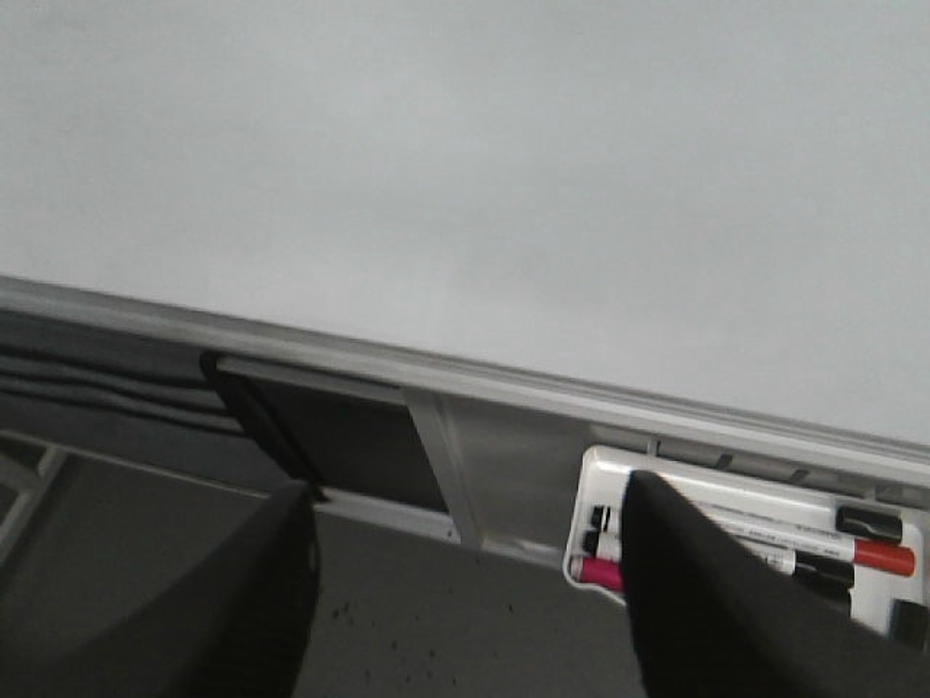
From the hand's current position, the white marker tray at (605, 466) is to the right.
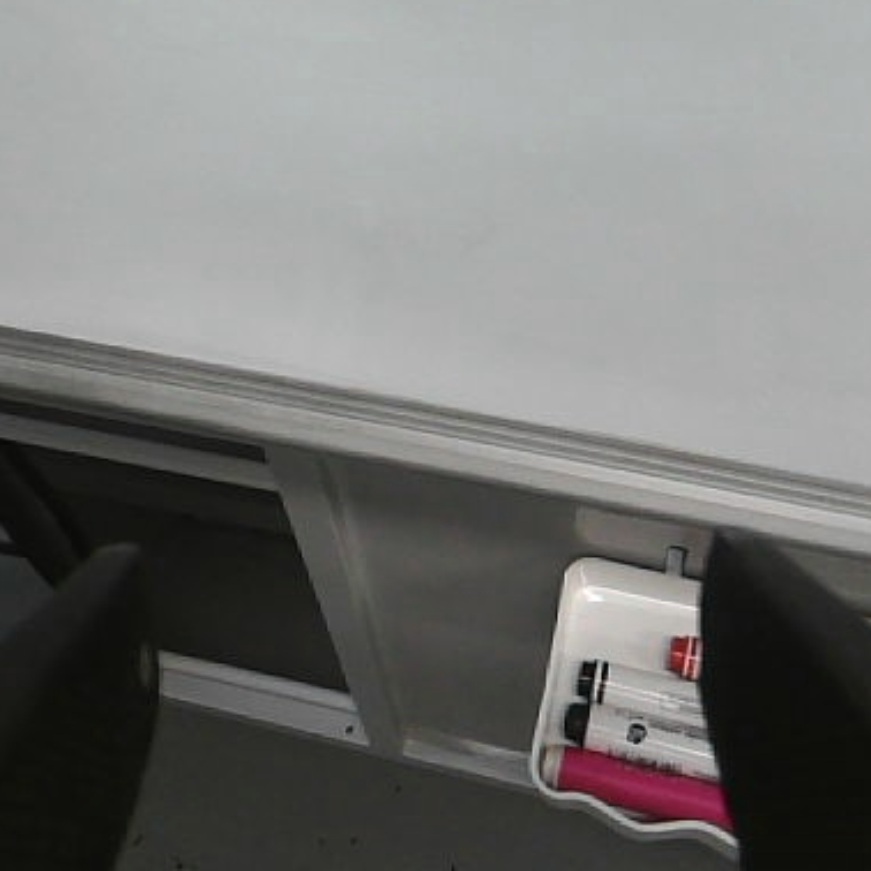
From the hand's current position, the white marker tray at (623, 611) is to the right.
